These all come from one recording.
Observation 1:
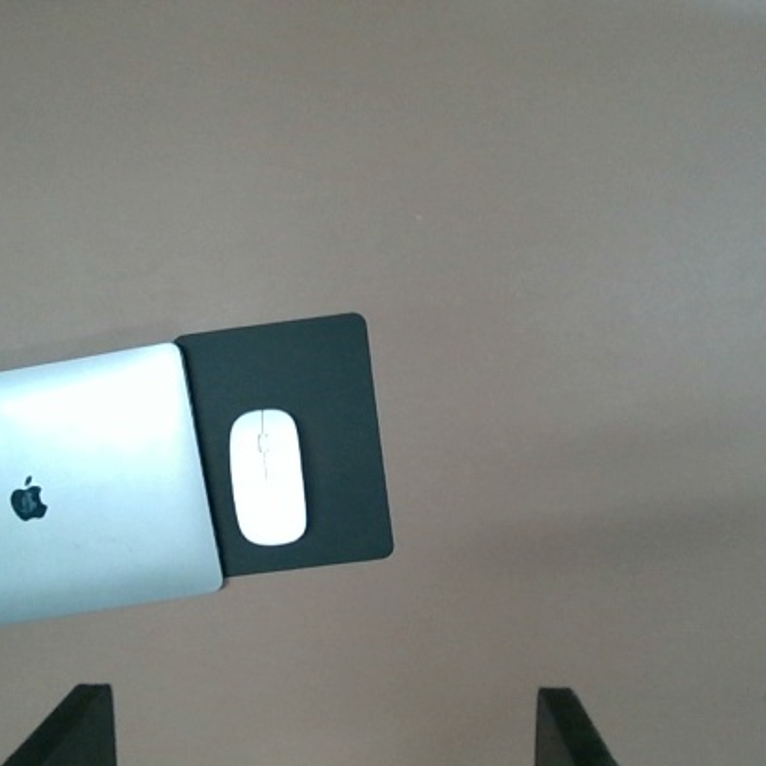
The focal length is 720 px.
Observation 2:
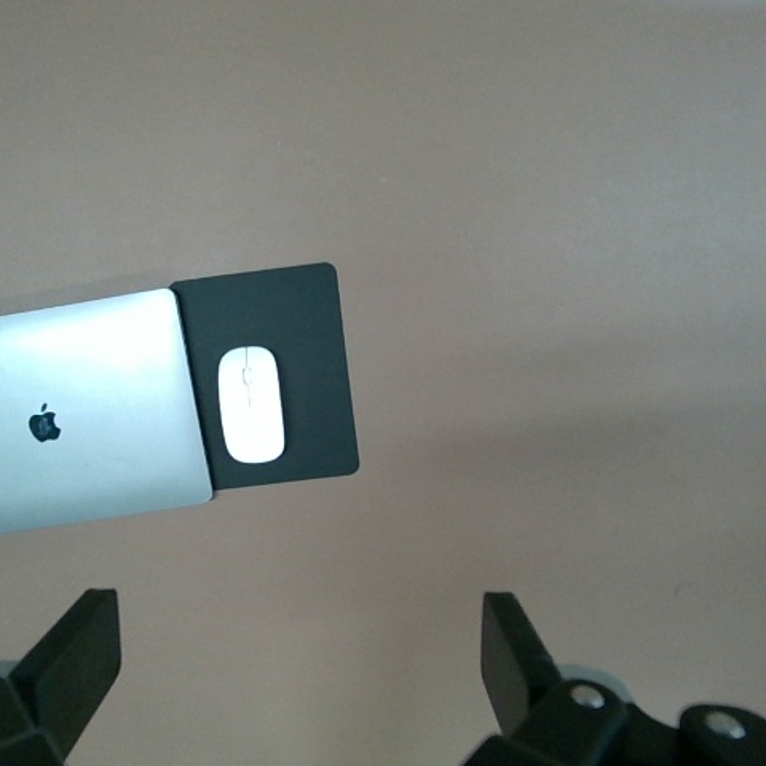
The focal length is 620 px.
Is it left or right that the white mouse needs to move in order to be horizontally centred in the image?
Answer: right
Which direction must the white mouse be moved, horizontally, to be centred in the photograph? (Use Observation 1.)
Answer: right
